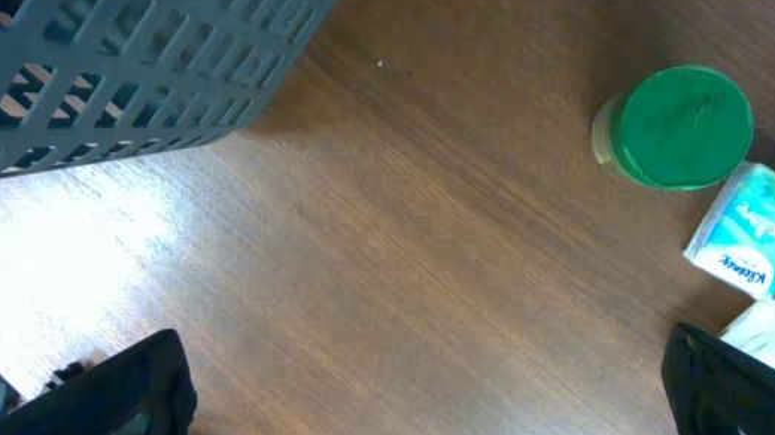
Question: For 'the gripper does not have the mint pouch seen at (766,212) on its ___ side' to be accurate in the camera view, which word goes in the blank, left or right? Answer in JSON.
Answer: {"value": "left"}

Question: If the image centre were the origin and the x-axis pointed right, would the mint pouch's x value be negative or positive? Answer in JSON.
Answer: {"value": "positive"}

